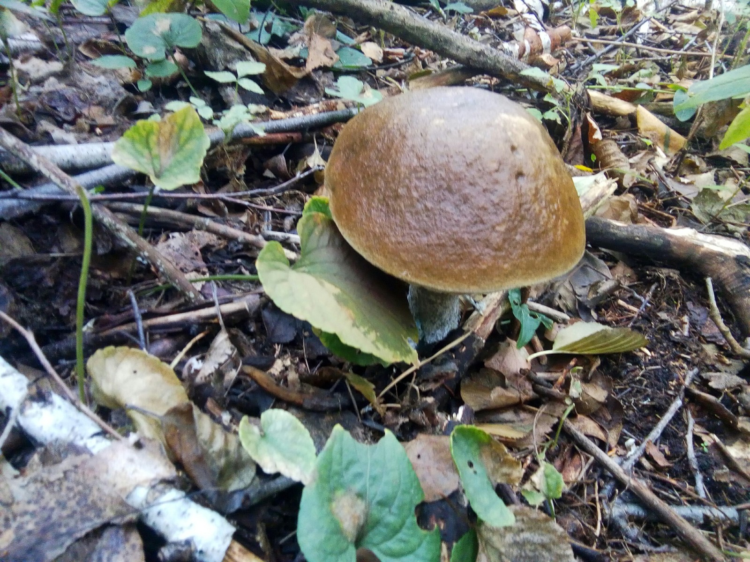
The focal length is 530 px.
1. What's the brown mushroom cap's width, in millimetres?
99 mm
2. Compare the brown mushroom cap with the twig near (195, 225): which one is closer to the camera?
The brown mushroom cap
3. Give me the width of the twig near (195, 225), please. Use millimetres.
5 mm
